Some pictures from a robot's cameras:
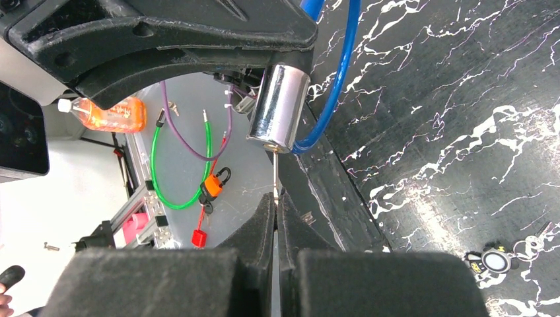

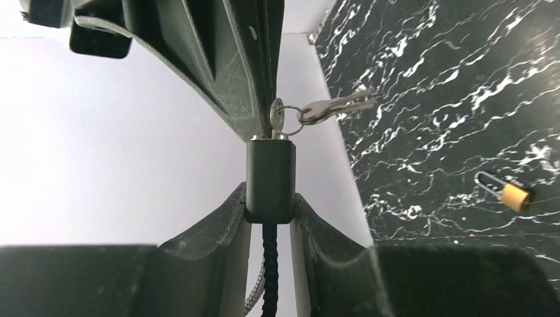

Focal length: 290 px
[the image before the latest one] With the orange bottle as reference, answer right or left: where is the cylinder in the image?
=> Right
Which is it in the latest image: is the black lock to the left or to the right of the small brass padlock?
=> Left
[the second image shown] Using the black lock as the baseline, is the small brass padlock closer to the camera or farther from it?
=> Farther
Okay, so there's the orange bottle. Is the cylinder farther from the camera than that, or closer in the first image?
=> Closer
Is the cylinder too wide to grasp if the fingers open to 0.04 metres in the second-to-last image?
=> Nope
